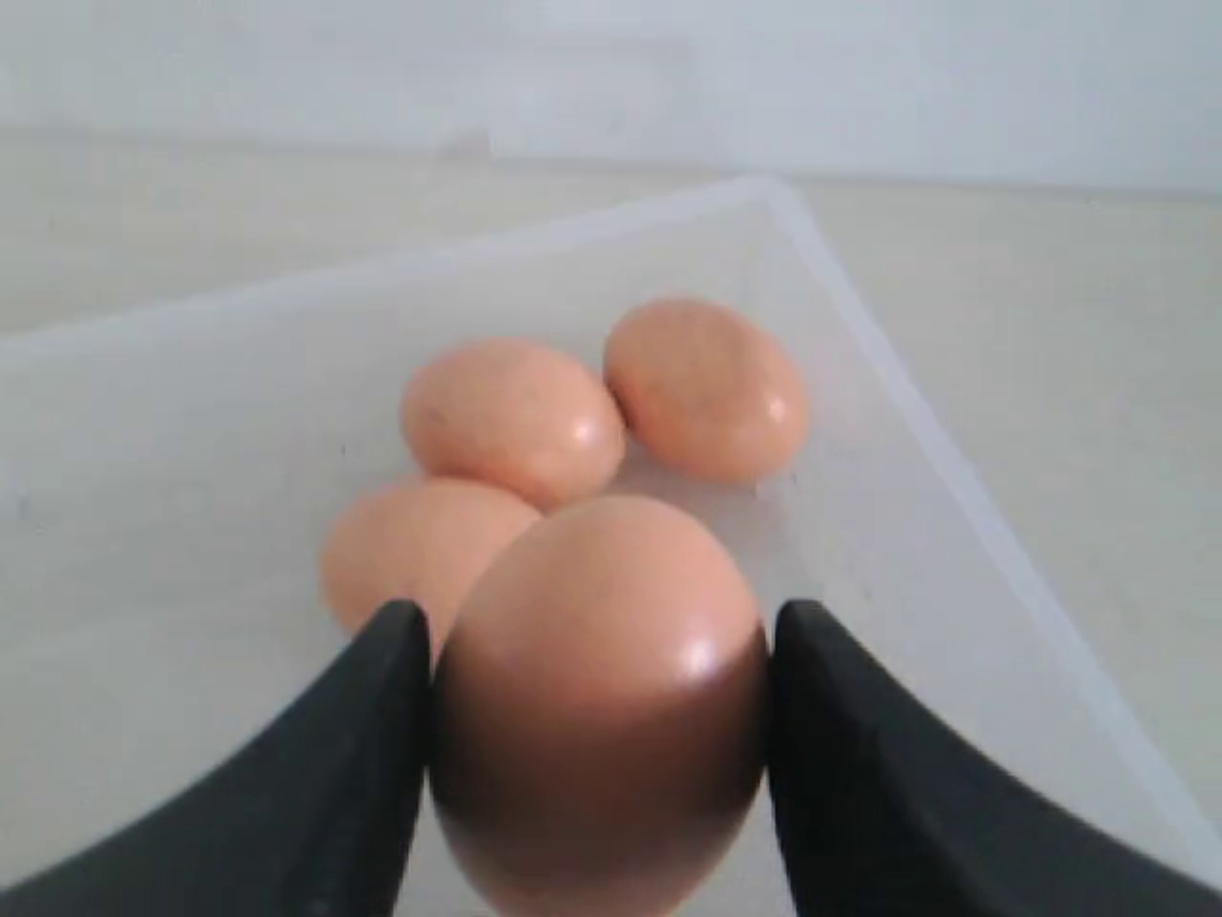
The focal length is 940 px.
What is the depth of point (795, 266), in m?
0.315
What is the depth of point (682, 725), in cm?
10.3
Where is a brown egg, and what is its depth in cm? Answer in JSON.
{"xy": [604, 667], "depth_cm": 10.3}
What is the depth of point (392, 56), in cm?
34.4
